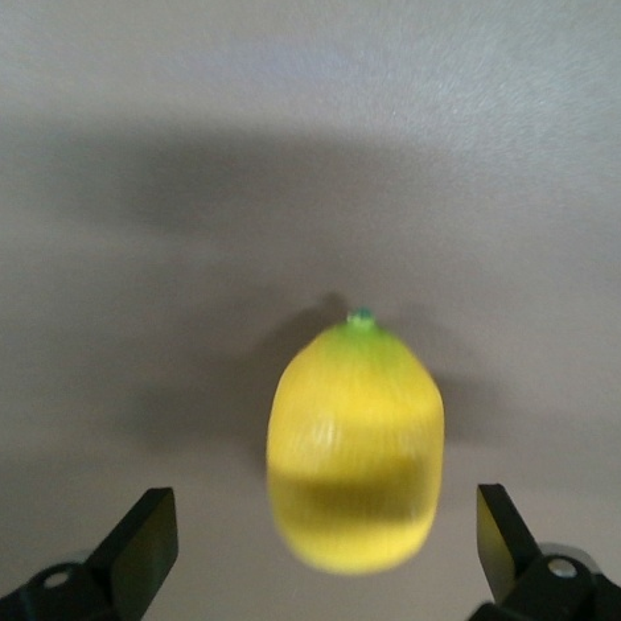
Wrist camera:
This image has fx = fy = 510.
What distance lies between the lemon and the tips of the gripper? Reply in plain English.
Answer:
The gap from the gripper tips to the lemon is around 3.8 centimetres.
